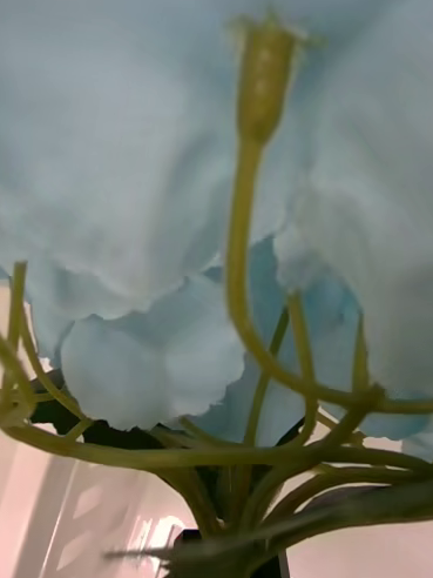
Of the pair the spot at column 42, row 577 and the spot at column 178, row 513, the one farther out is the spot at column 178, row 513.
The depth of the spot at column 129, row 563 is 27.1 cm.
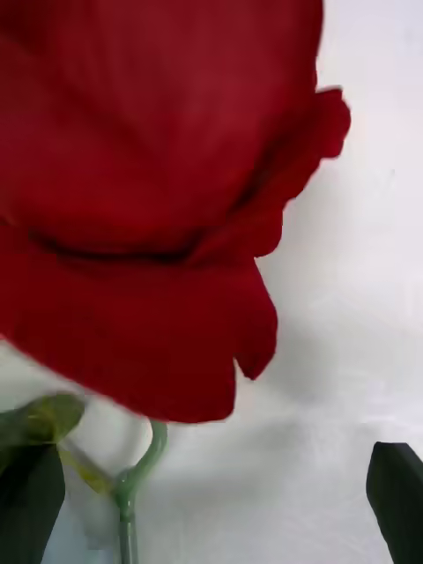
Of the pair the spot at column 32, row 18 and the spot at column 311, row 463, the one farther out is the spot at column 311, row 463.
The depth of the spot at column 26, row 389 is 10.5 cm.
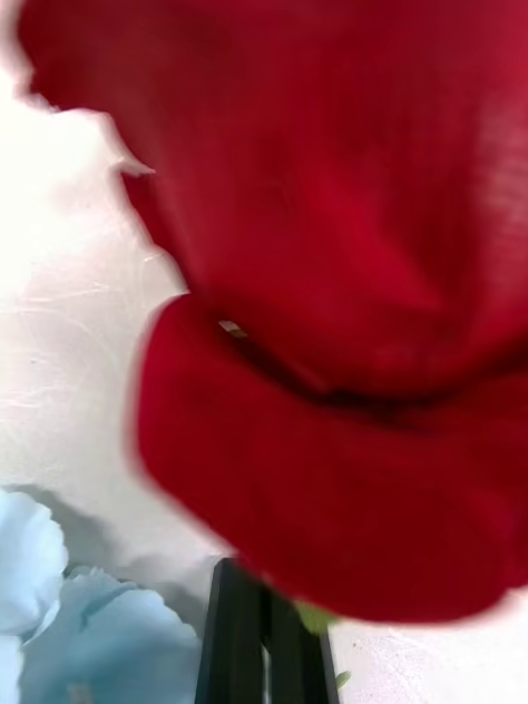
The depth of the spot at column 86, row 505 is 9.7 cm.
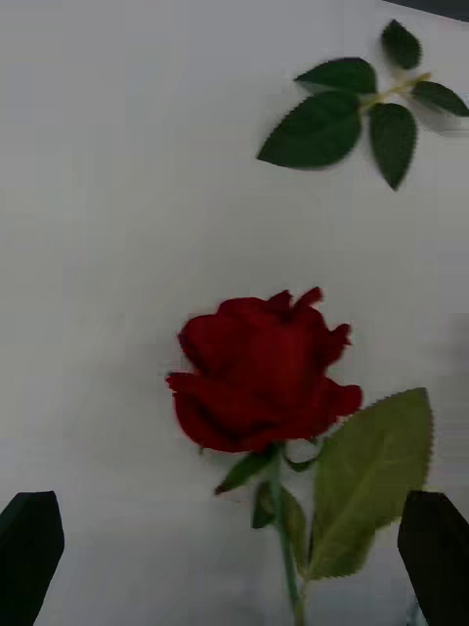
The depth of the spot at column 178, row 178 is 21.8 cm.
